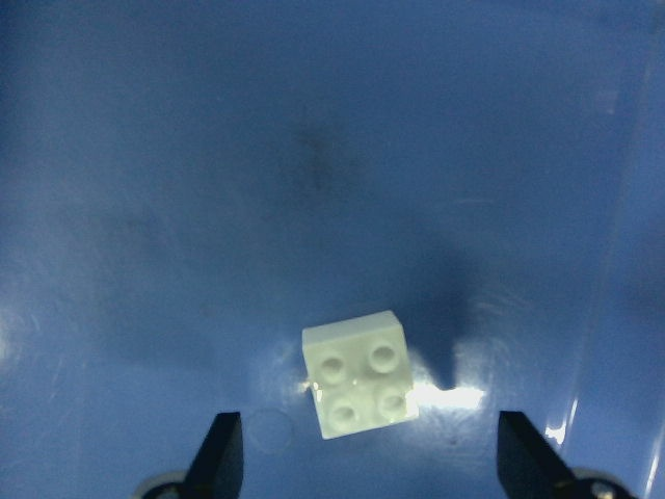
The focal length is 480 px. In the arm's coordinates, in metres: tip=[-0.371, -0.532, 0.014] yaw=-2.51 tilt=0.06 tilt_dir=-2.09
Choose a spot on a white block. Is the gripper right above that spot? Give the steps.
White block: at (362, 374)
Going straight down, the gripper lands at: (372, 424)
Error right in the picture ≈ -0.003 m
Error up in the picture ≈ 0.017 m
Picture right, in the arm's axes = (cos(yaw), sin(yaw)) = (cos(-2.51), sin(-2.51)) = (-0.807, -0.590)
Picture up, in the arm's axes = (-sin(yaw), cos(yaw)) = (0.590, -0.807)
Move = error right × picture right + error up × picture up = -0.003 × (-0.807, -0.590) + 0.017 × (0.590, -0.807) = (0.012, -0.012) m
Goal = tip + move = (-0.371, -0.532) + (0.012, -0.012) = (-0.359, -0.544) m
Distance to move = √(0.012² + (-0.012)²) = 0.017 m
Lined up (within 0.02 m)? 0.017 < 0.02, so yes
